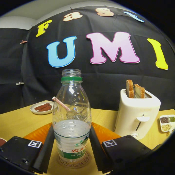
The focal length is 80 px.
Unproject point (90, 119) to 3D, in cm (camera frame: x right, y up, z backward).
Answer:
(0.5, -5.3, -10.7)

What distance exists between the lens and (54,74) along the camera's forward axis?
0.65 metres

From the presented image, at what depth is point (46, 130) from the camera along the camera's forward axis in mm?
93

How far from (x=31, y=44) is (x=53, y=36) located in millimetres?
448

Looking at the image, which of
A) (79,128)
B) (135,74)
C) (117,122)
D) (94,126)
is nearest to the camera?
(79,128)

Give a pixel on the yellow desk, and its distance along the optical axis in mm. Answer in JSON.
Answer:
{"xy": [12, 121], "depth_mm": 248}

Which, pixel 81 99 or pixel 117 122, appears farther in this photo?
pixel 117 122

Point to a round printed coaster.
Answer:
(74, 163)

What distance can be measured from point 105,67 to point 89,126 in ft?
1.49

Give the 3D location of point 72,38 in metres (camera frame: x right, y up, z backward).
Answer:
(-0.098, 0.470, -0.532)

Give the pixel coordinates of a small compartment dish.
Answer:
[168, 123]

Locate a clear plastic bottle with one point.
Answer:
[71,116]

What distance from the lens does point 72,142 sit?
8.4 cm

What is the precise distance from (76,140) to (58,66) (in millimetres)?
643

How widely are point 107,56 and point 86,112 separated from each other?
481mm

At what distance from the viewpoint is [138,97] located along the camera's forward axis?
0.693ft

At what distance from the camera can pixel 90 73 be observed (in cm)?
53.3

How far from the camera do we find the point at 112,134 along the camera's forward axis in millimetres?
90

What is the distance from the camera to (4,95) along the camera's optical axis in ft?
1.82

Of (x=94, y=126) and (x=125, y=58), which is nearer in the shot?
(x=94, y=126)

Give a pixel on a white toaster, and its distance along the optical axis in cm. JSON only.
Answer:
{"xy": [136, 114], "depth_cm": 14.2}

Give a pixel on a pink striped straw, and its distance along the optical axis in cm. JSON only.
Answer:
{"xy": [61, 103], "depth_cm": 9.3}

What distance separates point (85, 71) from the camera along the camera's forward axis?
0.54 meters
